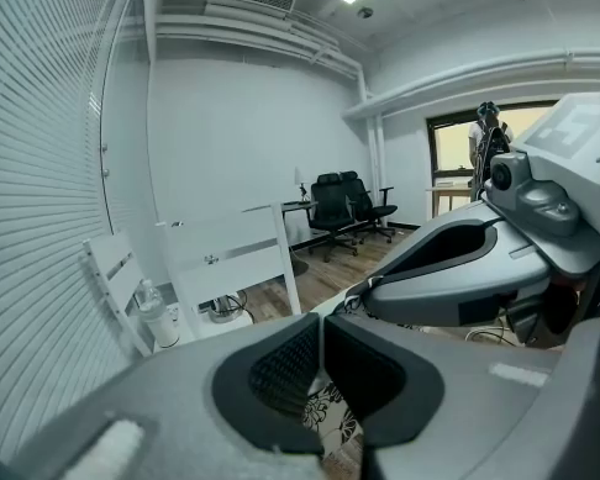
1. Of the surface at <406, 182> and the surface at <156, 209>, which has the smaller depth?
The surface at <156, 209>.
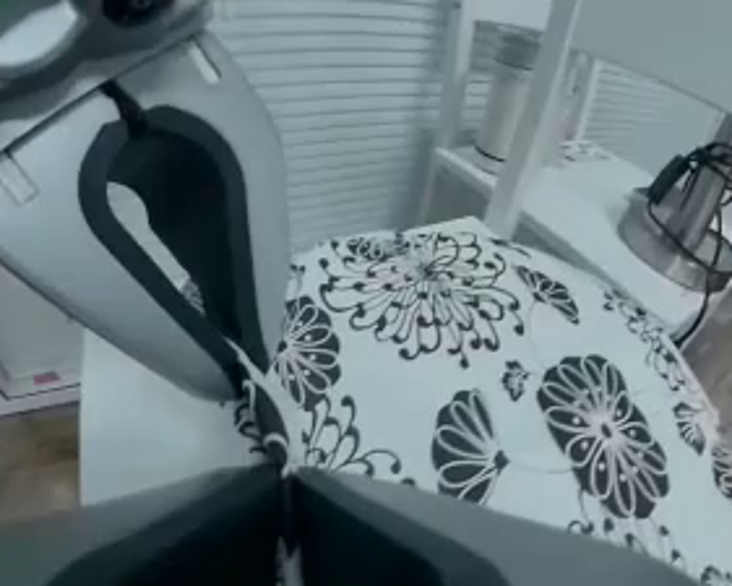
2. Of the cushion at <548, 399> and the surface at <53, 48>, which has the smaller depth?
The surface at <53, 48>.
